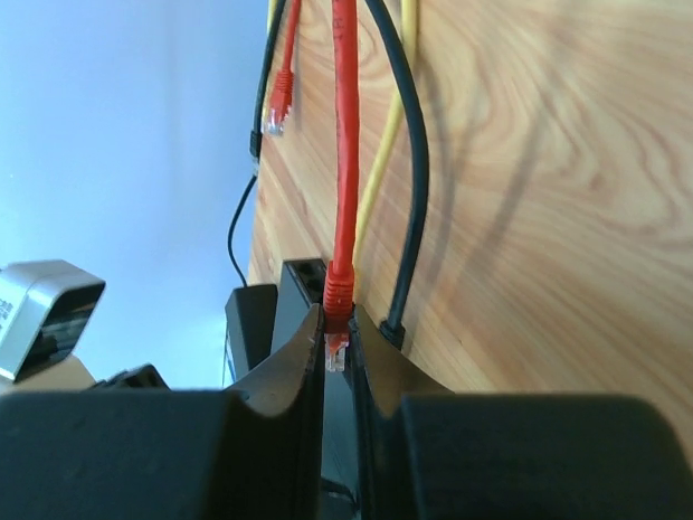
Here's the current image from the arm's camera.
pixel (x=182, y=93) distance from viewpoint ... 38.0 cm
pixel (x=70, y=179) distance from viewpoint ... 38.9 cm
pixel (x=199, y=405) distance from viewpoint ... 3.4 cm
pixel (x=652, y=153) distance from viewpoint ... 9.7 cm
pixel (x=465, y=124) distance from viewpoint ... 15.0 cm
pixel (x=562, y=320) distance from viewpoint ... 12.2 cm
